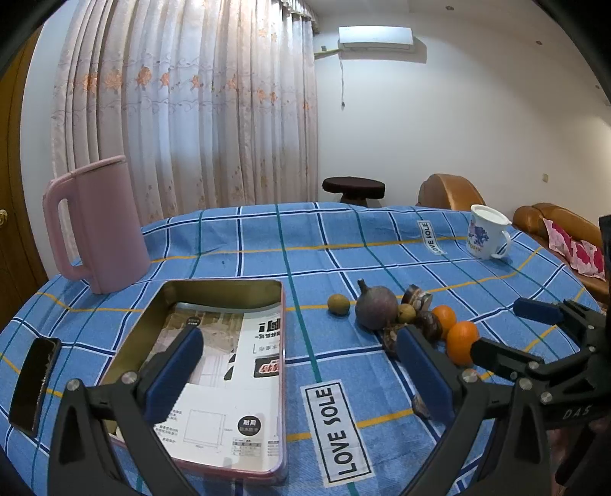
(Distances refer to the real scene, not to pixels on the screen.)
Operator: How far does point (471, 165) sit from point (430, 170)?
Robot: 51.4 cm
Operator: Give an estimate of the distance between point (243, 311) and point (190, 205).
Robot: 110.8 cm
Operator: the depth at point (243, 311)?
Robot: 27.3 cm
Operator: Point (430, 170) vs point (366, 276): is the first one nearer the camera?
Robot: no
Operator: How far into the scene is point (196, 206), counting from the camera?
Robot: 119.3 cm
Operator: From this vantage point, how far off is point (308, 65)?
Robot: 179.6 cm
